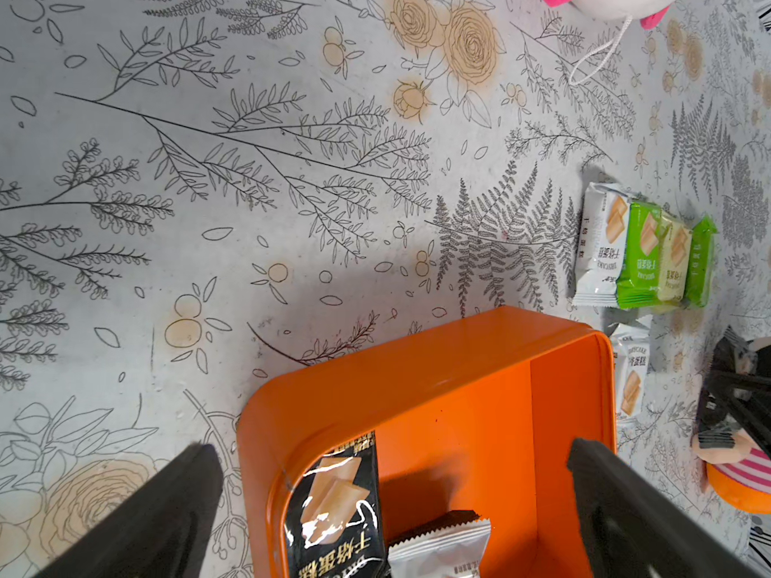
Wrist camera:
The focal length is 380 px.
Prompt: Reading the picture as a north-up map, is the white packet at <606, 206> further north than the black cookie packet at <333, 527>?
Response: yes

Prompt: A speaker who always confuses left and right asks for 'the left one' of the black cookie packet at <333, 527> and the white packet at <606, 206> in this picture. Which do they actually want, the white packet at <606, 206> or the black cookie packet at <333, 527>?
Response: the white packet

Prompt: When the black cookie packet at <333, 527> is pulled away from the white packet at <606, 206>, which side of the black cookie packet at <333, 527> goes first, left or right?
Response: left

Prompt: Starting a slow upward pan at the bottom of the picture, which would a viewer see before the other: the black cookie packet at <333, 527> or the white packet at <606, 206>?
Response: the black cookie packet

